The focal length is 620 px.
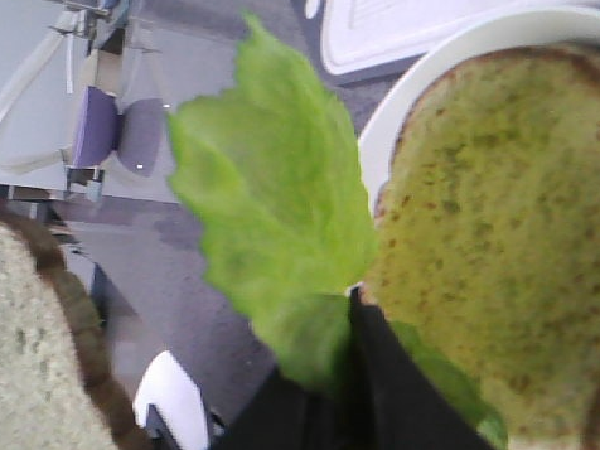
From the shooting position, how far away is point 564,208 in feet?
0.472

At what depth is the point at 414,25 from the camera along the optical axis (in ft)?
0.801

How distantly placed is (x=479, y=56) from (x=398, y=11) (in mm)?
89

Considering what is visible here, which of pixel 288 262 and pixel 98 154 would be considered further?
pixel 98 154

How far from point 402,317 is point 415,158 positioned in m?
0.051

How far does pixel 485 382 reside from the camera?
0.160 metres

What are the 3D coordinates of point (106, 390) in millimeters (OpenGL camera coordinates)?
(-92, -78, -309)

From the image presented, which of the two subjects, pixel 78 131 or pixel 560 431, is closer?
pixel 560 431

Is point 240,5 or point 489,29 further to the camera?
point 240,5

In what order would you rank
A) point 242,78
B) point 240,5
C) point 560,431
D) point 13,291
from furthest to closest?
1. point 240,5
2. point 13,291
3. point 560,431
4. point 242,78

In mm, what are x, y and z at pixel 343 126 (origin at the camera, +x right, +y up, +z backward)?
(8, 19, -119)

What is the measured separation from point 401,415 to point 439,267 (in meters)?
0.108

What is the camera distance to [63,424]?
12.03 inches

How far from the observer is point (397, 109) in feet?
0.725

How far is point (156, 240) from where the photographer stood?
24.97 inches

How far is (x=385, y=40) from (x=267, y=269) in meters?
0.191

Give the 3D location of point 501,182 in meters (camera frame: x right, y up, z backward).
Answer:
(0.054, 0.011, -0.163)

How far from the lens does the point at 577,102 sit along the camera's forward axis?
0.471 ft

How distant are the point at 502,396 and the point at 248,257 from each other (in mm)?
90

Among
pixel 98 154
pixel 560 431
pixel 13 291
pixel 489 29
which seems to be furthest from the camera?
pixel 98 154

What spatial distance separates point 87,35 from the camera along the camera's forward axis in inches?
50.75

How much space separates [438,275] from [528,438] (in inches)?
2.04

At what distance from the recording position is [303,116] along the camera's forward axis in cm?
10.6
